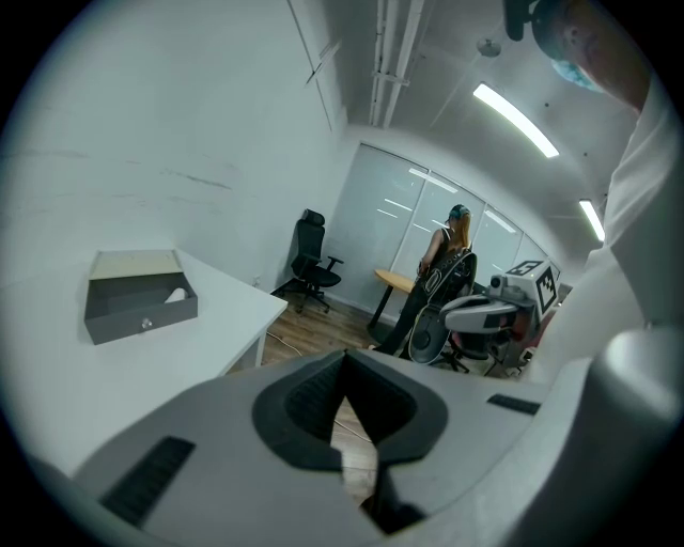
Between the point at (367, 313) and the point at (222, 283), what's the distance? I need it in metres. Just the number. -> 2.10
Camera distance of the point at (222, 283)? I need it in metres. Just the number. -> 0.44
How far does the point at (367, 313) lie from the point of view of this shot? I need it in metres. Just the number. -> 2.32
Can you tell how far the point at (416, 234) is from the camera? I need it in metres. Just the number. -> 2.09
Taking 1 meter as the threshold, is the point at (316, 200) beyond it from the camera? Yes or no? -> yes
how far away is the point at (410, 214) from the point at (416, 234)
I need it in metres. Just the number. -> 0.29
